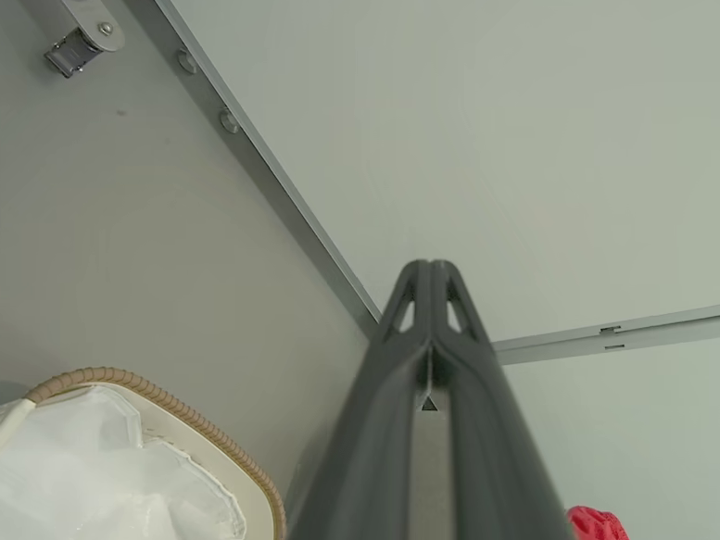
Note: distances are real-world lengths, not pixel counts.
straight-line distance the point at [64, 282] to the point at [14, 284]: 4.7 cm
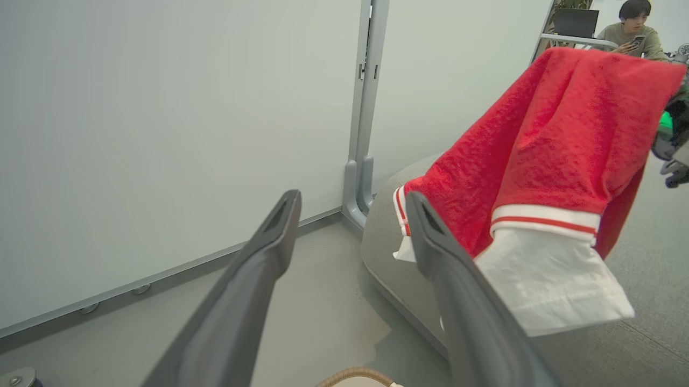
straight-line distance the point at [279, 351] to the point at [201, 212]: 36.1 cm
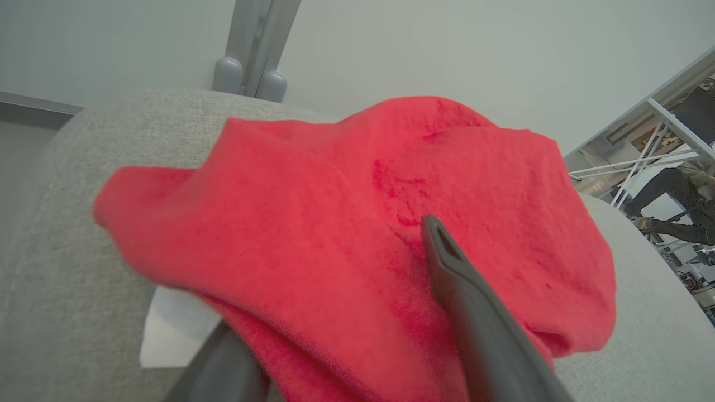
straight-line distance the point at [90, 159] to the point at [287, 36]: 38.1 cm
